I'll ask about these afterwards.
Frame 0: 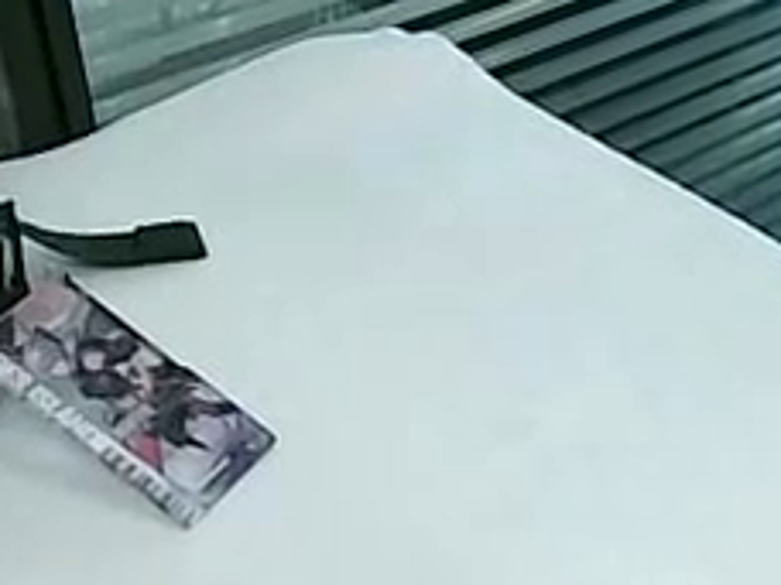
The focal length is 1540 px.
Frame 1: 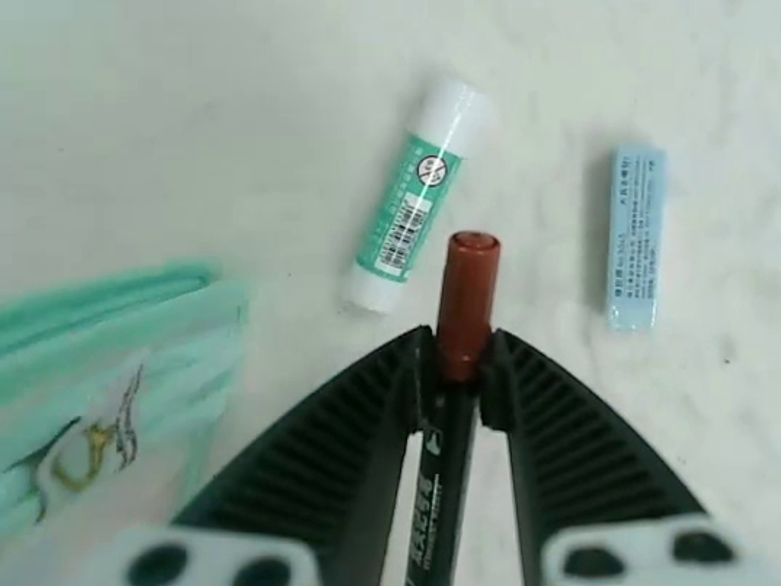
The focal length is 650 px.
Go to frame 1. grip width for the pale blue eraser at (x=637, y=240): 1.6 centimetres.
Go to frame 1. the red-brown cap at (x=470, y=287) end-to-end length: 3.1 centimetres.
